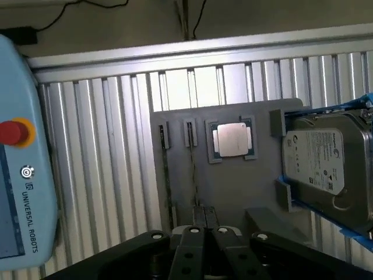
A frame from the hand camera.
Q1. Tell me the distance from the camera to the teach pendant at (17, 174).
A1. 28.4 cm

Q2. Quick one: depth of the spot at pixel (266, 132)?
A2. 30.9 cm

Q3. camera to the silver processor chip at (232, 141) distance pls
A3. 29.6 cm

Q4. does the spot at pixel (30, 199) sit closer to the lens than the spot at pixel (309, 258) does
A4. no

Q5. How far into the scene is the grey parts tray at (234, 193), counting from the camera?
A5. 31.3 cm

